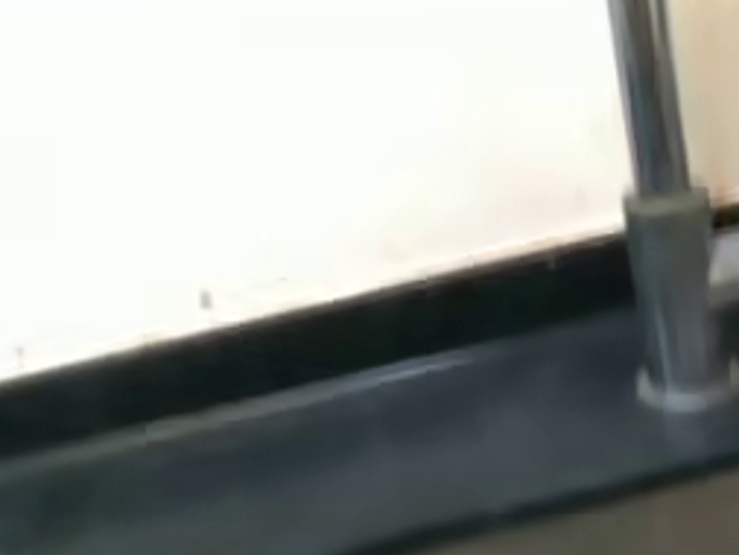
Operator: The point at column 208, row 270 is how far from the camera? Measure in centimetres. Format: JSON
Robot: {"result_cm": 49.3}
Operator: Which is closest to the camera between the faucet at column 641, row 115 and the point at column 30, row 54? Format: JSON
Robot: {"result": "faucet at column 641, row 115"}
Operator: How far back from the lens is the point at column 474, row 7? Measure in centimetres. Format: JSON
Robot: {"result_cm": 44.7}
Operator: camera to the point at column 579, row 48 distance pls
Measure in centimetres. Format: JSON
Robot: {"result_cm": 45.3}
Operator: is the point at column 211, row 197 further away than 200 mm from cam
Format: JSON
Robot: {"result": true}
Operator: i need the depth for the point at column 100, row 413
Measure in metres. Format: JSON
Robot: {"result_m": 0.505}
